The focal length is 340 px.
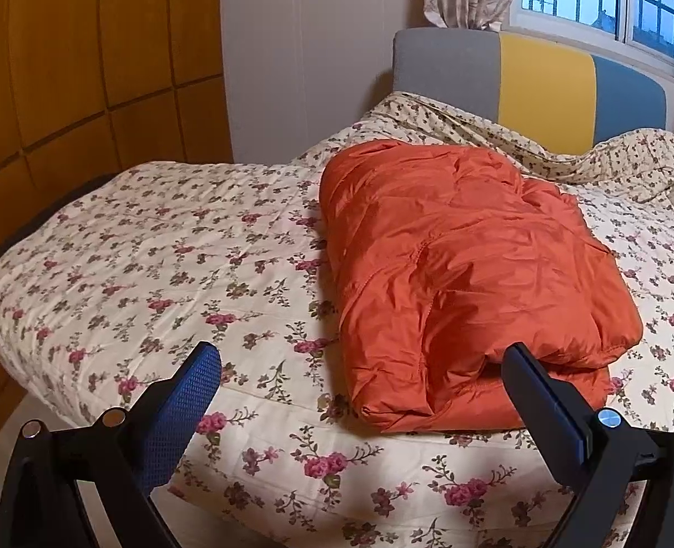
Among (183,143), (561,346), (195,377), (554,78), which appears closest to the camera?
(195,377)

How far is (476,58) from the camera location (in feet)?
3.11

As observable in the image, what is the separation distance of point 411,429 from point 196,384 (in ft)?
0.54

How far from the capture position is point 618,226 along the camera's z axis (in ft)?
1.55

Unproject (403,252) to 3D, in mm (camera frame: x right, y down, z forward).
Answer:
(52, -17, 269)

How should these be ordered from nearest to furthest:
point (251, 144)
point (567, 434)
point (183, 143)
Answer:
1. point (567, 434)
2. point (183, 143)
3. point (251, 144)

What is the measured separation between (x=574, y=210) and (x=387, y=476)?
34.2cm

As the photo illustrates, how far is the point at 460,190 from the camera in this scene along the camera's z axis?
30.7 centimetres

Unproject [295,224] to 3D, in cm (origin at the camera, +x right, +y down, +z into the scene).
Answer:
(-6.1, -7.2, 49.4)

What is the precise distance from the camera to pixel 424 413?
206 millimetres

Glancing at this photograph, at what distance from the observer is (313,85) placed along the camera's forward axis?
146.6cm

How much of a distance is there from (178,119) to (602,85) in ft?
5.82

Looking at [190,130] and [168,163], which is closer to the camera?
[168,163]

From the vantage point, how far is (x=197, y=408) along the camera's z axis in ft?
0.31

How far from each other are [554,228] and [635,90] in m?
1.24

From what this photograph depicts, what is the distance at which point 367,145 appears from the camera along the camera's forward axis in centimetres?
42.2

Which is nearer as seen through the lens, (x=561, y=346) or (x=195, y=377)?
(x=195, y=377)

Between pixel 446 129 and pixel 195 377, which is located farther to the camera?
pixel 446 129

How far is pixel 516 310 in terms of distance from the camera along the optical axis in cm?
19.5

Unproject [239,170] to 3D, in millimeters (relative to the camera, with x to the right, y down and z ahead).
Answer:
(-206, -210, 671)

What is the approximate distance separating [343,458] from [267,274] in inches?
9.33

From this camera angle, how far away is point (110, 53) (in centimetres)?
86.4

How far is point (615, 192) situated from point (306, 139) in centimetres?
143.7
